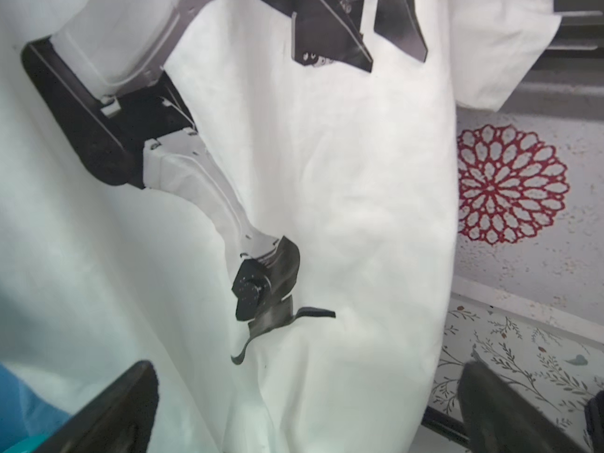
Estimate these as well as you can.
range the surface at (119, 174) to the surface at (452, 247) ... 23 centimeters
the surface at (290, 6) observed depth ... 18 centimeters
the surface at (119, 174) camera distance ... 18 centimeters
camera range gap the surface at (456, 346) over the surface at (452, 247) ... 19 centimeters
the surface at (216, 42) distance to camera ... 16 centimeters
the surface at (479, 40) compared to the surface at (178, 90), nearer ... The surface at (178, 90)
